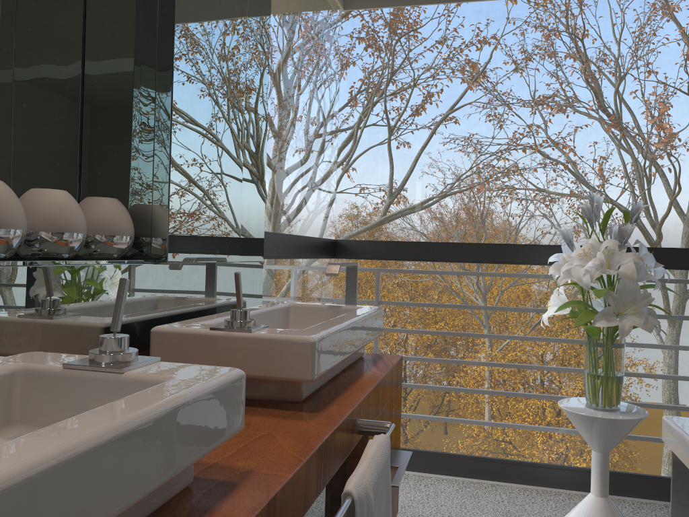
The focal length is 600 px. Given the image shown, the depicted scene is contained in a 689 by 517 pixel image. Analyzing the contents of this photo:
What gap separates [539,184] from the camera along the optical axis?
179 inches

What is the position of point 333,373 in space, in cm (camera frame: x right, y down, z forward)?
(-3, 30, 145)

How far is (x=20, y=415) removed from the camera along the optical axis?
789 millimetres

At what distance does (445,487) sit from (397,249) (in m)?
1.08

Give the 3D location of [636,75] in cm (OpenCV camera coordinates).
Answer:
(210, -128, 429)

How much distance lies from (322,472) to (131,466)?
48cm

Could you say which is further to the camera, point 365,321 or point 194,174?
point 365,321

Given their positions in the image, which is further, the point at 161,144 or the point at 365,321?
the point at 365,321

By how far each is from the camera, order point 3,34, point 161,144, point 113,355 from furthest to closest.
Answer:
point 161,144 → point 3,34 → point 113,355

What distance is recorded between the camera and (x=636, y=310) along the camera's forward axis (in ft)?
6.63

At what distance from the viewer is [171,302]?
1.39 m

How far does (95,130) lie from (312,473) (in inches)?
37.1

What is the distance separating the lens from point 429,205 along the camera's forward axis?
15.1 meters

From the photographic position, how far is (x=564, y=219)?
14.2 feet

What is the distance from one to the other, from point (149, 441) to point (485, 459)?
7.94ft

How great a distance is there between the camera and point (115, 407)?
0.59m

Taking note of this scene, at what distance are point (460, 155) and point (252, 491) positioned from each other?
4.39m

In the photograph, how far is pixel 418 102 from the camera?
5150 mm

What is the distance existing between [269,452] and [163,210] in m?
0.65

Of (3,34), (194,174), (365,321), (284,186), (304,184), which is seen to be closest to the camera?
(3,34)

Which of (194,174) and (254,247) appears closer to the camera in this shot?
(194,174)

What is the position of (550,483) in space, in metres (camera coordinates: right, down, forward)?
(0.92, 1.02, 2.65)

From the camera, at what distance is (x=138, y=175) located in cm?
136
